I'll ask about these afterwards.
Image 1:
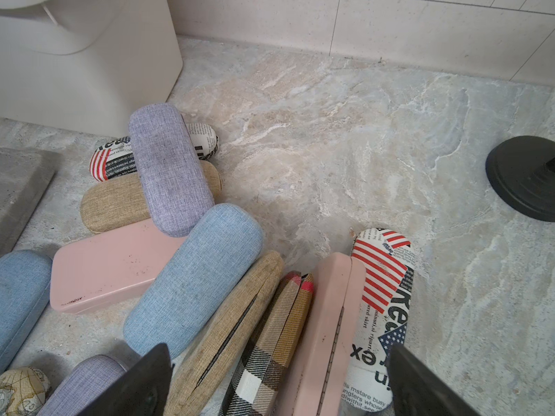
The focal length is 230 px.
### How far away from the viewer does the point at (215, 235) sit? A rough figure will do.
20 cm

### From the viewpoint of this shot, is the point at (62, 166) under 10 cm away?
no

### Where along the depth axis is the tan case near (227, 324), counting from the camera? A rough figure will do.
19 cm

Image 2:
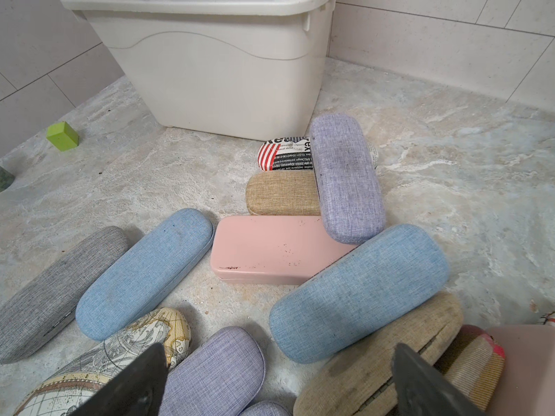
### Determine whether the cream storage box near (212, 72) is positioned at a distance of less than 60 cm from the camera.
yes

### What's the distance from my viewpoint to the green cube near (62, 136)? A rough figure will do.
41 cm

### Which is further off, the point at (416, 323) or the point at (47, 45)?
the point at (47, 45)

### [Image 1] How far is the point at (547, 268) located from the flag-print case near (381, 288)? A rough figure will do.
21 cm

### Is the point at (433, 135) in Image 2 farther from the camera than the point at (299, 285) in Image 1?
yes

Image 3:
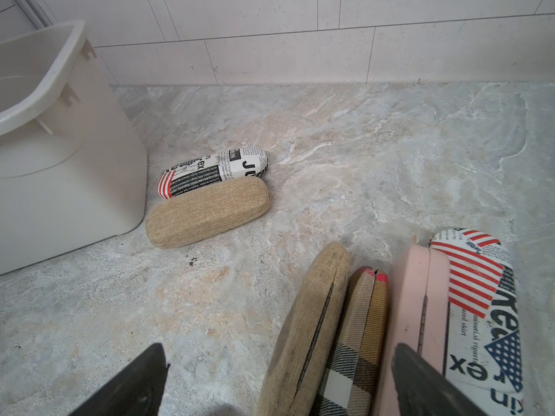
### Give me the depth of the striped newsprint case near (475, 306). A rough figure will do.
19 cm

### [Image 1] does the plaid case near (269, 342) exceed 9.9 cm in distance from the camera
yes

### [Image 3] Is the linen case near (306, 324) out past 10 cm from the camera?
yes

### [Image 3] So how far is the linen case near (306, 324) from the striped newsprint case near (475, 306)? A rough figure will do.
14 cm

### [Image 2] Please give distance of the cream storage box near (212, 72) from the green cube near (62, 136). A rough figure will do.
32 cm

